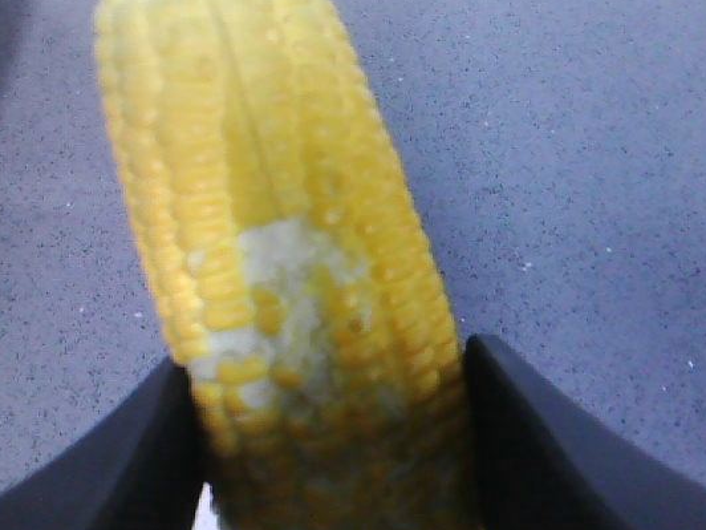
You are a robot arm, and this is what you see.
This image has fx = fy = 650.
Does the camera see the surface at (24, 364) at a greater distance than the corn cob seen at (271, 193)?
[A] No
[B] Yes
[B]
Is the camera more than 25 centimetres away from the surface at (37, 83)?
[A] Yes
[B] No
[A]
